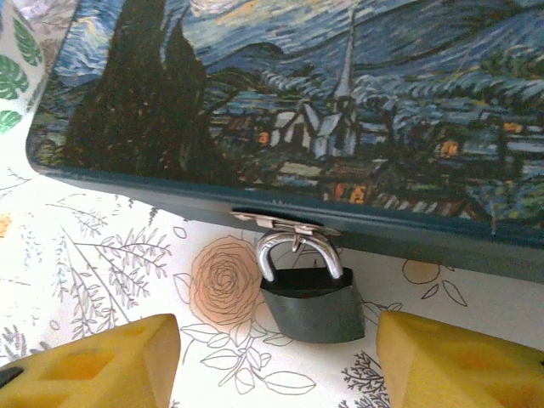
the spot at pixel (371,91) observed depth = 66 mm
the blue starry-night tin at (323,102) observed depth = 69 mm
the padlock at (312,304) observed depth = 105 mm
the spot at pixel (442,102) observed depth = 60 mm
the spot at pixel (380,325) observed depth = 92 mm
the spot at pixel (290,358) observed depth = 130 mm
